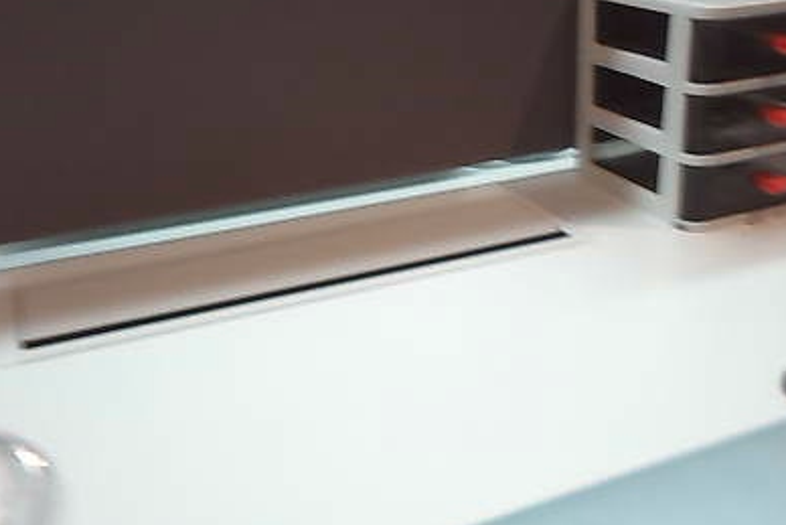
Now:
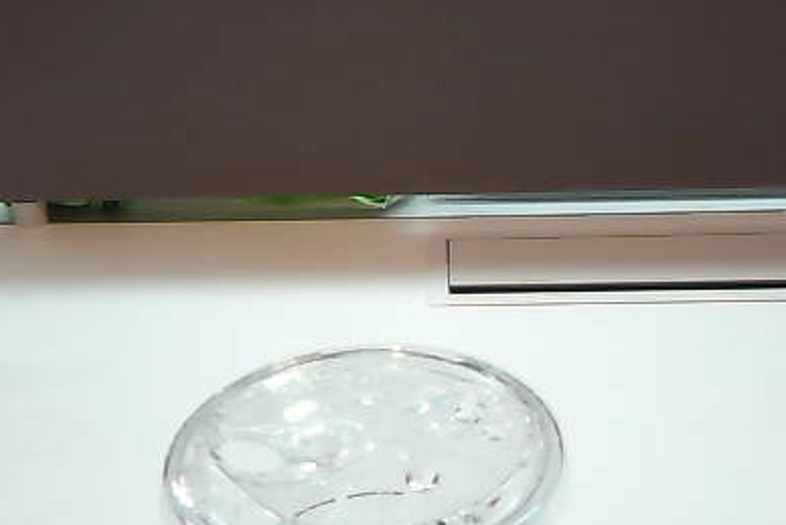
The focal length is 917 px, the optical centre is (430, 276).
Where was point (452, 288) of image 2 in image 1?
[25, 344]
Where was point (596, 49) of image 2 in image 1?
[140, 75]
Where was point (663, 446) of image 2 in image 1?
[252, 456]
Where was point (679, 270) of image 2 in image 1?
[263, 280]
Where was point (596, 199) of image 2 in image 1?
[178, 224]
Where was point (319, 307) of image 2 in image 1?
out of view
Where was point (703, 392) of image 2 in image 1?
[289, 393]
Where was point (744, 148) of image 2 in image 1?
[307, 155]
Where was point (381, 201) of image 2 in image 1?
out of view
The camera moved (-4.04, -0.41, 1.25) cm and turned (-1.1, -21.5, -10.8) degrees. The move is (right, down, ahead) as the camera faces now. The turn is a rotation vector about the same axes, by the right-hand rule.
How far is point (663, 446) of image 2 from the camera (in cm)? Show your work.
Match in image 1: (252, 456)
Lens distortion: small
With the camera's turn undone = (252, 456) rotated by (1.1, 21.5, 10.8) degrees = (569, 433)
Disparity in x = 569 - 663 = -94 px
Pixels from centre = 569 - 430 = 139 px
Depth = (focal length × move right - pixels from centre × move ahead) / disparity = (917 × (-4.04) - 139 × 1.25) / (-94) = (-3704.68 - 173.75) / (-94) = -3878.43 / (-94) = 41.3 cm
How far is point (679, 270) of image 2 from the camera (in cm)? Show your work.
Match in image 1: (263, 280)
Lens distortion: small
With the camera's turn undone = (263, 280) rotated by (1.1, 21.5, 10.8) degrees = (613, 264)
Disparity in x = 613 - 679 = -66 px
Pixels from centre = 613 - 430 = 183 px
Depth = (focal length × move right - pixels from centre × move ahead) / disparity = (917 × (-4.04) - 183 × 1.25) / (-66) = (-3704.68 - 228.75) / (-66) = -3933.43 / (-66) = 59.6 cm
